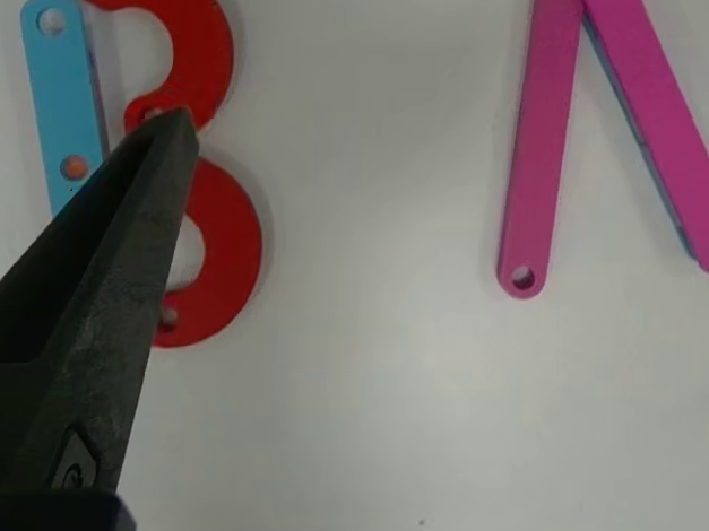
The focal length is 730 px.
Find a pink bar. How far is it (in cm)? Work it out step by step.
Location: (622, 26)
Edge pixels: (635, 128), (686, 106)
Span in the image = √((686 - 635)² + (128 - 106)²) = 56 px
Physical span ≈ 2.2 cm
Depth = focal length × physical span / span in the image = 730 × 2.2 / 56 = 28.7 cm
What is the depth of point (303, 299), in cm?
27.7
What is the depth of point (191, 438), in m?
0.27
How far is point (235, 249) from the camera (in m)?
0.27
